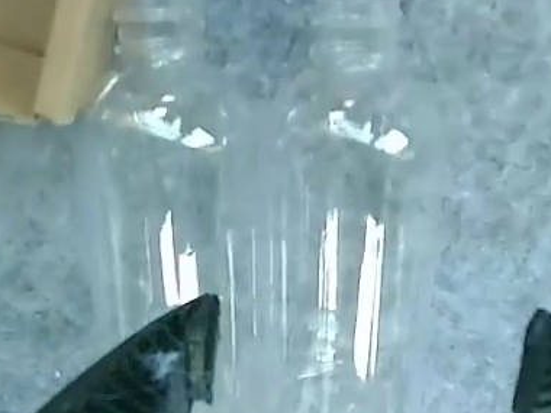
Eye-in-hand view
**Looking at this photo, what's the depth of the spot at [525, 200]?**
0.17 meters

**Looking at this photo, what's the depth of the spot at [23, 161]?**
0.17 meters

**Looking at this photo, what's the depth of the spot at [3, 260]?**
0.18 meters

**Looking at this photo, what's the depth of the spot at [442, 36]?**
0.16 meters

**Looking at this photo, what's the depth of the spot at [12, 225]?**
0.18 meters

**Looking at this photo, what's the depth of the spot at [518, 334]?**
0.19 meters

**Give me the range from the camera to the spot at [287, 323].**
0.19 meters

